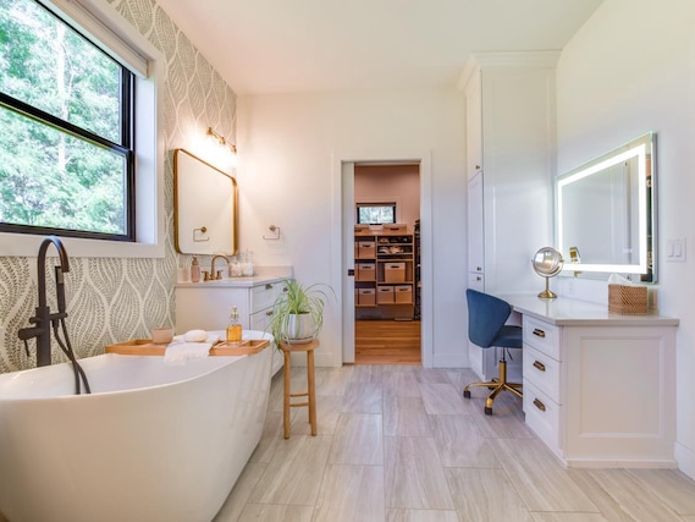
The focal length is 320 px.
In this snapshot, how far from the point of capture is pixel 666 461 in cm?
154

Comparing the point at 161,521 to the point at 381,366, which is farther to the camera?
the point at 381,366

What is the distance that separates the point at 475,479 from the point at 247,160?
3.16 metres

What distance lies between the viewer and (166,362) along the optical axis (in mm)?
1602

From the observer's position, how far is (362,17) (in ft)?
7.28

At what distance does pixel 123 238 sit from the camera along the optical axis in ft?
6.52

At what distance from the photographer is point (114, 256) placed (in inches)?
69.9

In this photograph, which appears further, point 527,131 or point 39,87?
point 527,131

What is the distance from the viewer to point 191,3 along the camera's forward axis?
212 cm

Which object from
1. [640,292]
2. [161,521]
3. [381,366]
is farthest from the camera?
[381,366]

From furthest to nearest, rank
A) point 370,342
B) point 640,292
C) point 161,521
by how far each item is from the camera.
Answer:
point 370,342 > point 640,292 > point 161,521

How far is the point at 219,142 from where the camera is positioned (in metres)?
2.89

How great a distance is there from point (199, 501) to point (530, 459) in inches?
61.0

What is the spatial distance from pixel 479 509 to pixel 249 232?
2.82m

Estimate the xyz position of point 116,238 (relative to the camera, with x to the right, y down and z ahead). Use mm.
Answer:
(-1357, -129, 1938)

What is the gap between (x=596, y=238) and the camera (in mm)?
2137

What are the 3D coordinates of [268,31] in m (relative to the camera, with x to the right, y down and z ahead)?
(-0.58, -1.68, 2.38)

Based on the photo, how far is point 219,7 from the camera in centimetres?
216

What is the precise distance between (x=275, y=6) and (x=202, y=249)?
5.87 feet

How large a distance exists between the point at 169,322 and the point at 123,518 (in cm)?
137

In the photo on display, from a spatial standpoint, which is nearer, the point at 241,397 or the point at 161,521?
the point at 161,521

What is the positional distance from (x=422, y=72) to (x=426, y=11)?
2.47 ft

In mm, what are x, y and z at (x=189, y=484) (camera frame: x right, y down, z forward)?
(-538, 766, 1122)
